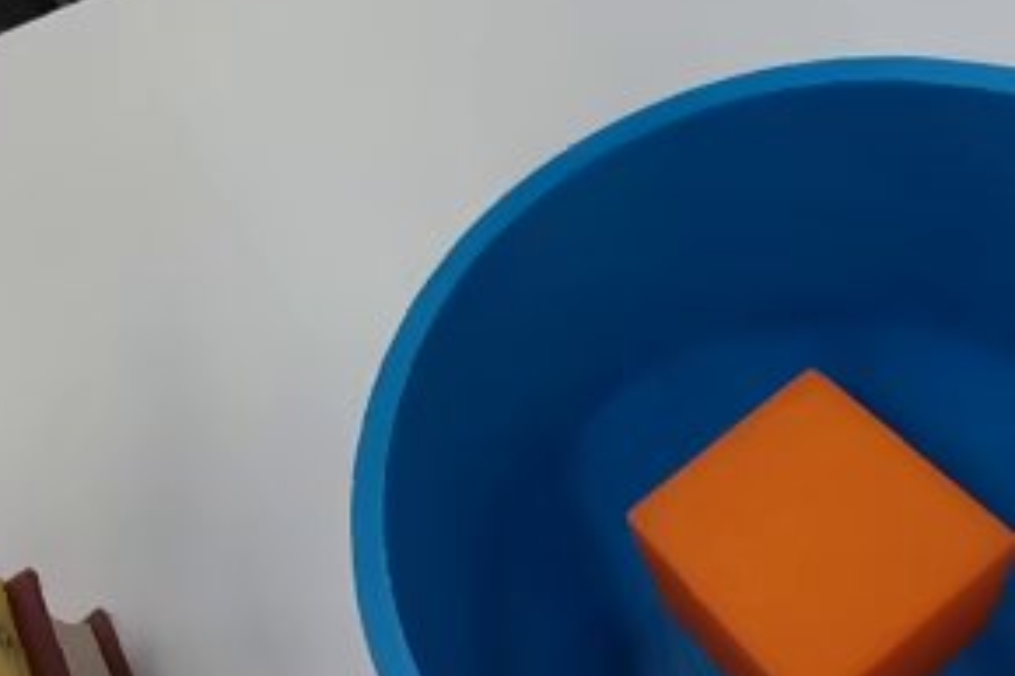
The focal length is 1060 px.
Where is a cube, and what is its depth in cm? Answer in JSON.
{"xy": [820, 551], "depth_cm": 21.2}
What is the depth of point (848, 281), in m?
0.258
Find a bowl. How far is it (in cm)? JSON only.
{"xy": [421, 359], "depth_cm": 20.9}
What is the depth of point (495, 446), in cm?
24.5
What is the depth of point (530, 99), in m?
0.375
